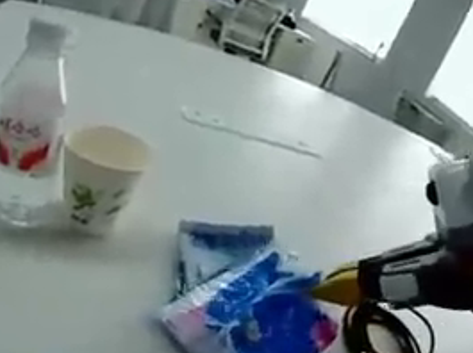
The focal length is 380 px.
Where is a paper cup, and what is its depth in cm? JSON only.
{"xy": [109, 172], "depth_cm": 28.2}
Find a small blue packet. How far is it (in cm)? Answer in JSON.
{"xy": [252, 327], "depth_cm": 28.0}
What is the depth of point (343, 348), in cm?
33.2
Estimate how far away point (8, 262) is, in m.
0.272
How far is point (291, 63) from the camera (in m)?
3.508
